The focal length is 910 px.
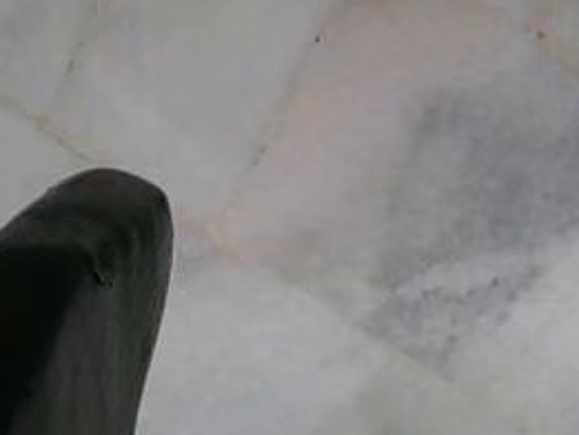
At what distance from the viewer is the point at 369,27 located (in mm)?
614

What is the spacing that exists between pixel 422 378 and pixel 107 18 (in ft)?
1.16

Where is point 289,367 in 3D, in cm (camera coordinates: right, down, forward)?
(0.2, 11.5, 71.0)

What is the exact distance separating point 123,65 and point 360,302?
24.7cm

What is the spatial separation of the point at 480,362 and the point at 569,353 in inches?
2.62

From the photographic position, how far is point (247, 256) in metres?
0.69

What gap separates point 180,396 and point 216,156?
0.20m

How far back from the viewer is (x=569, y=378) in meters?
0.67

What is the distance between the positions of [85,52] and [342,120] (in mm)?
194

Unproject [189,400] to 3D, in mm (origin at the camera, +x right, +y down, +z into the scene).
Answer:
(-77, 143, 737)

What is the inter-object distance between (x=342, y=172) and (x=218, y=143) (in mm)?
93

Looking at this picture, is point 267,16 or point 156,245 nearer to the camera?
point 156,245

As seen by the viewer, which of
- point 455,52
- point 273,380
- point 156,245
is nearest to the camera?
point 156,245

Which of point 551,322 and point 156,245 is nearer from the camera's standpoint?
point 156,245

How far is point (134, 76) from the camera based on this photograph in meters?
0.66

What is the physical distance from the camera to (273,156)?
0.66m

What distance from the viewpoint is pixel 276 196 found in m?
0.67

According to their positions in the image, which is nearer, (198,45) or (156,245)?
(156,245)

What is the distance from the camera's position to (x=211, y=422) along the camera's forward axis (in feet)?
2.43

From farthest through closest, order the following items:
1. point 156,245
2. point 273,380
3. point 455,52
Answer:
1. point 273,380
2. point 455,52
3. point 156,245

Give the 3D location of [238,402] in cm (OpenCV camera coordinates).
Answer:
(-3.8, 14.5, 72.9)

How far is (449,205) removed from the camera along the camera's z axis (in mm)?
642

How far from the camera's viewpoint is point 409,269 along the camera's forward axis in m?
0.67
